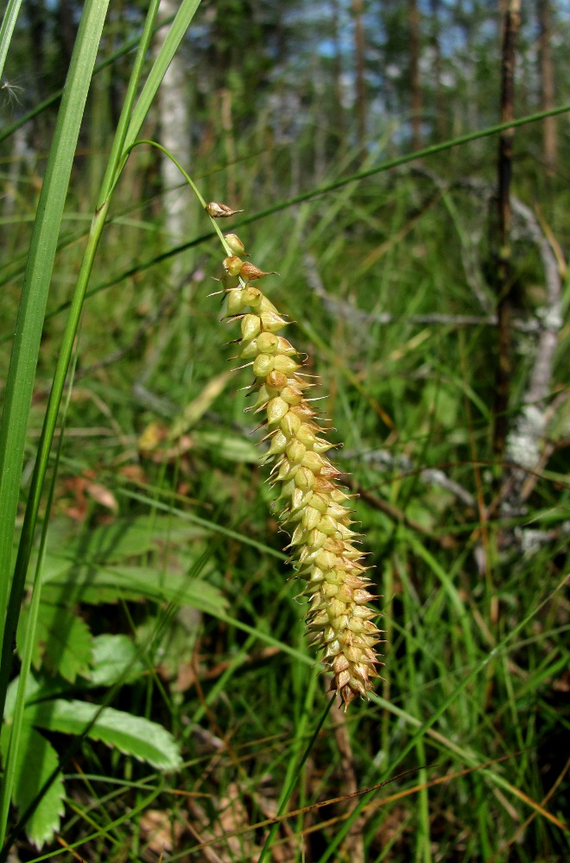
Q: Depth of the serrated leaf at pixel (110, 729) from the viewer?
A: about 23.8 centimeters
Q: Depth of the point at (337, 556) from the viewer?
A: about 16.4 centimeters
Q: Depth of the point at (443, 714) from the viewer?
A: about 27.7 centimeters
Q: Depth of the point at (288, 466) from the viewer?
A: about 16.3 centimeters
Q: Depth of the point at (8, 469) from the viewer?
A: about 16.4 centimeters
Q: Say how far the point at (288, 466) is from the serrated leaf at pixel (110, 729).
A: about 11.0 centimeters
